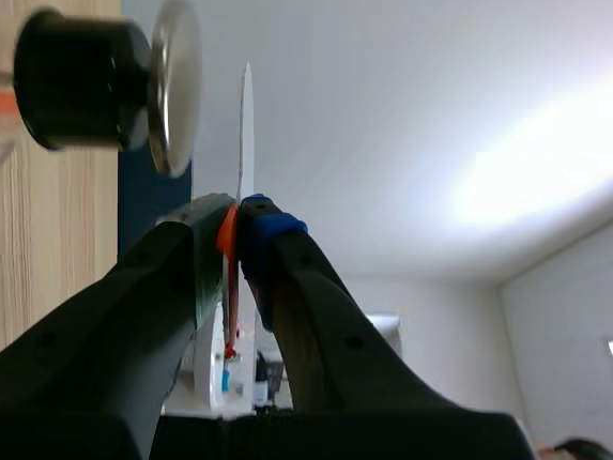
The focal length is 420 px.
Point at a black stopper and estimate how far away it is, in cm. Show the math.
Location: (81, 75)
Edge pixels: (79, 144), (82, 18)
Size in pixels = √((82 - 79)² + (144 - 18)²) = 126 px
Physical size ≈ 3.3 cm
Depth = focal length · physical size / size in pixels = 420 · 3.3 / 126 = 11.0 cm
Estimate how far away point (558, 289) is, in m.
2.244
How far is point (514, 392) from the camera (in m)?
2.472
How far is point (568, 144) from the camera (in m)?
1.478
